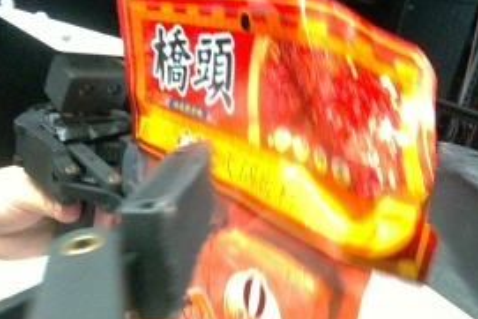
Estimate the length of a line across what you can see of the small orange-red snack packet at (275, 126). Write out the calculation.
Actual size ≈ 9.5 cm
Edge pixels: (235, 199), (343, 7)
Size in the image = sqrt((343 - 235)^2 + (199 - 7)^2) = 220 px
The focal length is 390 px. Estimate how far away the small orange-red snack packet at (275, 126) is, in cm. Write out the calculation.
Distance from the camera = focal length * actual size / size in the image = 390 * 9.5 / 220 = 16.8 cm
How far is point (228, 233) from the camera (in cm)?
18.3
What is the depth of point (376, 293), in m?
0.573
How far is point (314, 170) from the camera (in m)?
0.158
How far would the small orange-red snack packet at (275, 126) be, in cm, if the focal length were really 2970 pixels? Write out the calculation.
Distance from the camera = focal length * actual size / size in the image = 2970 * 9.5 / 220 = 128.2 cm
